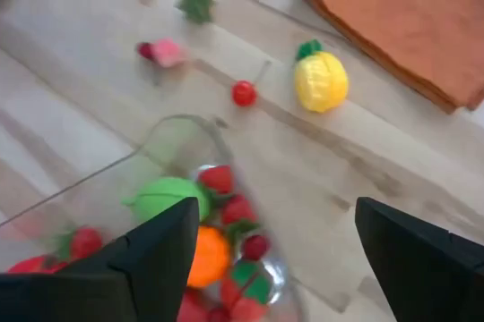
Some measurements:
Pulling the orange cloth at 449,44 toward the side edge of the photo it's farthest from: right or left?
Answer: Left
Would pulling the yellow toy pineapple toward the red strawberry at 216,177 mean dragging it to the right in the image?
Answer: No
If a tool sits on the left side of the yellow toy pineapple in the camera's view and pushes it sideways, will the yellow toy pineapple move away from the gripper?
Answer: Yes
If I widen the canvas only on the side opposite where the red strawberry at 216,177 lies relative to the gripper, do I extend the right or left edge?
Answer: Right
